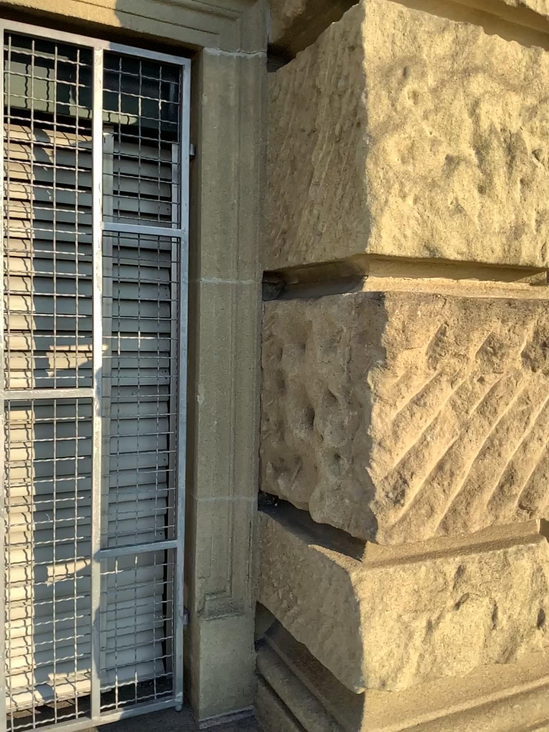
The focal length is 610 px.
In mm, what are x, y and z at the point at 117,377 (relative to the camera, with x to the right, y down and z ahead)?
(-365, 45, 1416)

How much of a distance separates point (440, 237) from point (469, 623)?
722 millimetres

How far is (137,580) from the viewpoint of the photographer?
1.51m

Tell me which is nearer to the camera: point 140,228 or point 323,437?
point 323,437

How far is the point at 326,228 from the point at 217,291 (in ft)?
1.17

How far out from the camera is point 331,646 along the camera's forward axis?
3.64ft

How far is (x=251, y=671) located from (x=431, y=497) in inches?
27.0

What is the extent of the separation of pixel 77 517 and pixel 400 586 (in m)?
0.77

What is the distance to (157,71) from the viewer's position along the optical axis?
1394mm

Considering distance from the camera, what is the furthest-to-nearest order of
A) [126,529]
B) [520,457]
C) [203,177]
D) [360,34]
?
[126,529] > [203,177] > [520,457] > [360,34]

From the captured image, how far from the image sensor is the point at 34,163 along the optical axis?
1.32 metres

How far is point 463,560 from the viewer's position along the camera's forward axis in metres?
1.17

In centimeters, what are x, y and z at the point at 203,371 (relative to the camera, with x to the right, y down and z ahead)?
(-17, 3, 142)

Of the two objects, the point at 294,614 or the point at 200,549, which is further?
the point at 200,549

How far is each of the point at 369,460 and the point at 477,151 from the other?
1.99 ft

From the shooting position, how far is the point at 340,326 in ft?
3.64

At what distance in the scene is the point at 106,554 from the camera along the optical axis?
4.82ft

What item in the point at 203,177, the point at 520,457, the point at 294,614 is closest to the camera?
the point at 520,457

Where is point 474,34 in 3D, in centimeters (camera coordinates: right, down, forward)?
(38, -61, 114)

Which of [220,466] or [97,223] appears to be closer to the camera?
[97,223]

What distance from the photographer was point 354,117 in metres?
1.06

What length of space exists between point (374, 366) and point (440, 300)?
0.16 meters

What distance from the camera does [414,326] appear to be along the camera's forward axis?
3.42 feet
